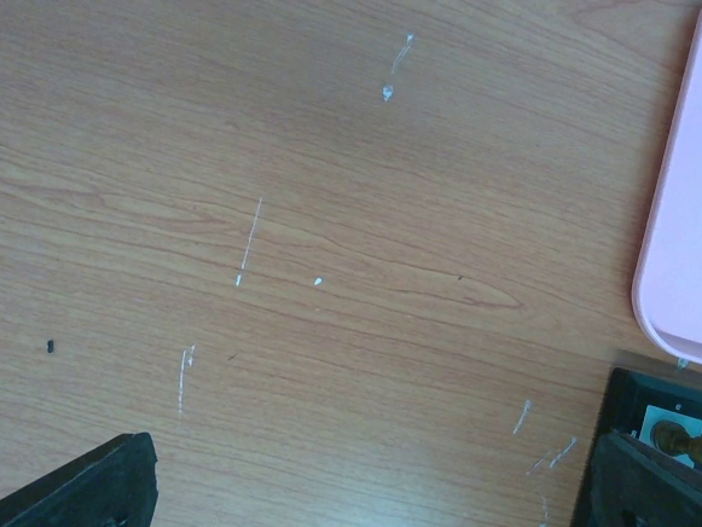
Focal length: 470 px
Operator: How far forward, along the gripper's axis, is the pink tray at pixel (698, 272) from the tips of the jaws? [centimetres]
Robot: 16.9 cm.
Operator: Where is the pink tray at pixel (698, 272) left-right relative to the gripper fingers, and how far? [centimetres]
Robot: 18.0 cm right.
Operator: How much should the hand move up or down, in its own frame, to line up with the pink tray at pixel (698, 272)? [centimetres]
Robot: 2.7 cm down.
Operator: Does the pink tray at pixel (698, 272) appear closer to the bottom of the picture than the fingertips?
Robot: No.
